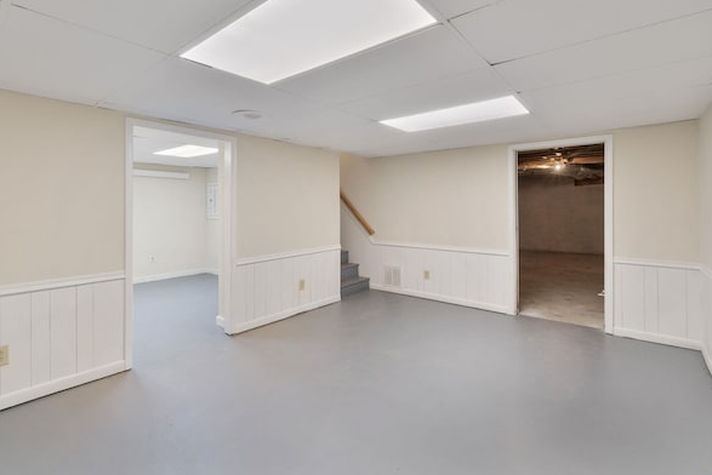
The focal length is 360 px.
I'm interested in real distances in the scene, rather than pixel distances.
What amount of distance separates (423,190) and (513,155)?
1.25m

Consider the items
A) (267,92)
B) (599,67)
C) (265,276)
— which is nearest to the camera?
(599,67)

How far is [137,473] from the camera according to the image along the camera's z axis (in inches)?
66.9

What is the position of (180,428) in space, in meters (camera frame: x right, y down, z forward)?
(-1.03, 1.12, 2.06)

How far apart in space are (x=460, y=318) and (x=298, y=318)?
1904 mm

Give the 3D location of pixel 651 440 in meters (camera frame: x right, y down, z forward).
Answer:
(1.61, 1.11, 1.96)

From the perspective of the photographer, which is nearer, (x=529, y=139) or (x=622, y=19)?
(x=622, y=19)

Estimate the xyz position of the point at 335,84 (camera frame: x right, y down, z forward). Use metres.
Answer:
(-0.13, -0.96, 2.24)

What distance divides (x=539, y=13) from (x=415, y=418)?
2.17 m

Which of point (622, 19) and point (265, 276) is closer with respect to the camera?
point (622, 19)

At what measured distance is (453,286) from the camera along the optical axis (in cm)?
485

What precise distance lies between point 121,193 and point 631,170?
15.2 ft

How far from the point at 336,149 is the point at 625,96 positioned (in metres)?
3.07

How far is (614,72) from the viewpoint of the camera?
209 cm

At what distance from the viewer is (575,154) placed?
22.1 feet

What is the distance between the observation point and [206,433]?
6.62 feet

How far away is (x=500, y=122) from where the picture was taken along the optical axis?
10.9 feet

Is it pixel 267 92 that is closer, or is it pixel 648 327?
pixel 267 92

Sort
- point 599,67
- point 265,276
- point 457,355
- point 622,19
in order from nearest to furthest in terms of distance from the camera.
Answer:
point 622,19 → point 599,67 → point 457,355 → point 265,276

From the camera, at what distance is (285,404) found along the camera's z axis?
233 centimetres

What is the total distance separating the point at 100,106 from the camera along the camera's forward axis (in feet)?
8.57

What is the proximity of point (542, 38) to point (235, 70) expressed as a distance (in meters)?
1.61

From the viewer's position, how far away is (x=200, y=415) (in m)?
2.20
